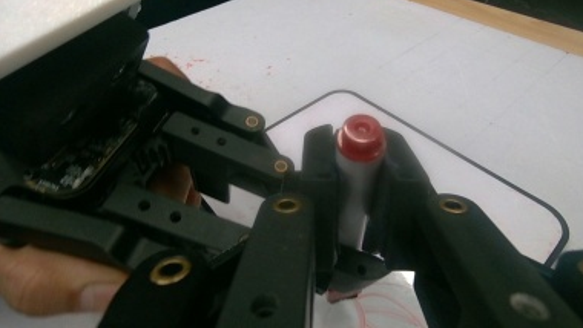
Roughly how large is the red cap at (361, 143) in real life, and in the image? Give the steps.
True size ≈ 1.4 cm
Opposite edges: (361, 115), (361, 161)
Size in the image = 161 - 115 = 46 px
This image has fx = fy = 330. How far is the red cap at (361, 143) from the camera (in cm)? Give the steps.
Depth = focal length * true size / size in the image = 330 * 1.4 / 46 = 10.0 cm
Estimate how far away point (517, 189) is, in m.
0.219
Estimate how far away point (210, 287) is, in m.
0.072
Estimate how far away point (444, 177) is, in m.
0.230
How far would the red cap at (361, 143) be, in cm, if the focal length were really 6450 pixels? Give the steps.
Depth = focal length * true size / size in the image = 6450 * 1.4 / 46 = 196.3 cm
